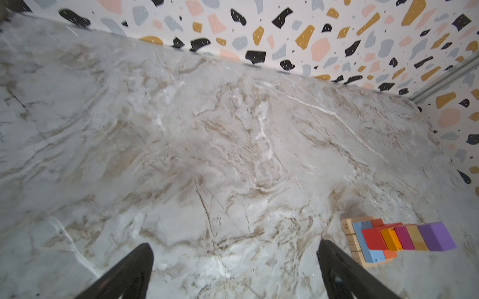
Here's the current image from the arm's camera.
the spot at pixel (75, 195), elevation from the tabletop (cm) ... 0.0
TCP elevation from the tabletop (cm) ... 17.3
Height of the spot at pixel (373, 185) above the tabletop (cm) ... 0.0
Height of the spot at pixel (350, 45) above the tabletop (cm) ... 8.5
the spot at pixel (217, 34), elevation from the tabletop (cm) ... 3.2
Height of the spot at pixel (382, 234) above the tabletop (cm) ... 6.3
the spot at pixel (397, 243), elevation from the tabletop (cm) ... 7.5
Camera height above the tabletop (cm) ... 27.6
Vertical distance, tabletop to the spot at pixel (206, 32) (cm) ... 3.0
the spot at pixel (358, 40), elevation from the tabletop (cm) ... 10.1
